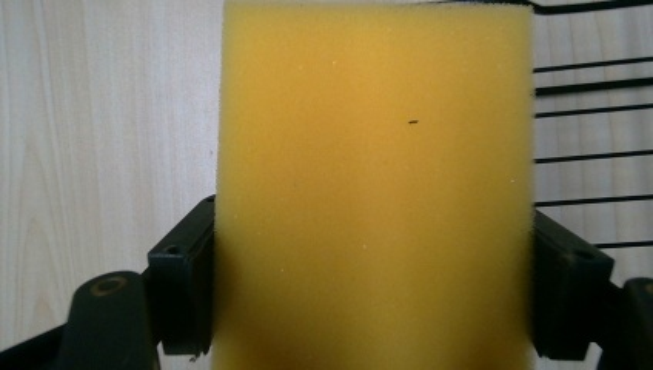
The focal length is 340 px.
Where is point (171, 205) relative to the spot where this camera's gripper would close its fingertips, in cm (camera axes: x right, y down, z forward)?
(-9.1, 0.5, 6.5)

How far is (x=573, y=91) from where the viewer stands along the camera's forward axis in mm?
163

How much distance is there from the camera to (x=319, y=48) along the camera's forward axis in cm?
6.8

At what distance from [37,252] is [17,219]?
0.070 feet

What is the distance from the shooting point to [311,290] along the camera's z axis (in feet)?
0.23

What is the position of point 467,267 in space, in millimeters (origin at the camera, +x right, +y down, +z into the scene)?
(30, 17, 70)

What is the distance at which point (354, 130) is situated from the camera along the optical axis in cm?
6.9

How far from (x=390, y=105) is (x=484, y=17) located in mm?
23

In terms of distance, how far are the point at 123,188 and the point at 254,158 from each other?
145 millimetres

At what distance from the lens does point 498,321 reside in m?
0.07

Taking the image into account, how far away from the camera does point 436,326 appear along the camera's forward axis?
0.229ft

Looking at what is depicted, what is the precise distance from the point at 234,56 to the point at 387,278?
0.06 meters

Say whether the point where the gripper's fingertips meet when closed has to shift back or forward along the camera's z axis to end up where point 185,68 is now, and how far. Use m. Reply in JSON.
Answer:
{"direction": "forward", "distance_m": 0.066}

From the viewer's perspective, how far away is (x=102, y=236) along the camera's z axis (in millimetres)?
180

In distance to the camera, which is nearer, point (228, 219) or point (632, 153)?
point (228, 219)

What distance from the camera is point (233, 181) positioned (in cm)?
7.0

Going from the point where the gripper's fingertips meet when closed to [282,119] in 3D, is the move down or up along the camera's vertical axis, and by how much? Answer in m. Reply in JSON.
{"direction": "up", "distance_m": 0.020}

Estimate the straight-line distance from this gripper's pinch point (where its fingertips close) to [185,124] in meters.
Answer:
0.11

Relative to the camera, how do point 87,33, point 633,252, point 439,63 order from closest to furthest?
1. point 439,63
2. point 633,252
3. point 87,33

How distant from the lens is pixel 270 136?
69 millimetres

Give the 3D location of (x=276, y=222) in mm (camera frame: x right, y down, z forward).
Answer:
(-10, 8, 70)

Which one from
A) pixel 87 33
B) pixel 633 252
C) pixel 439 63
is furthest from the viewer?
pixel 87 33

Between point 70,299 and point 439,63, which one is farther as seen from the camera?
point 70,299

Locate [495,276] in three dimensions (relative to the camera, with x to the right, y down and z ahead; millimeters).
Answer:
(36, 20, 71)

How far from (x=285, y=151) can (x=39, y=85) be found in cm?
19.6

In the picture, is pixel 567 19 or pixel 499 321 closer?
pixel 499 321

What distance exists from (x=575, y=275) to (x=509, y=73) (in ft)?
0.13
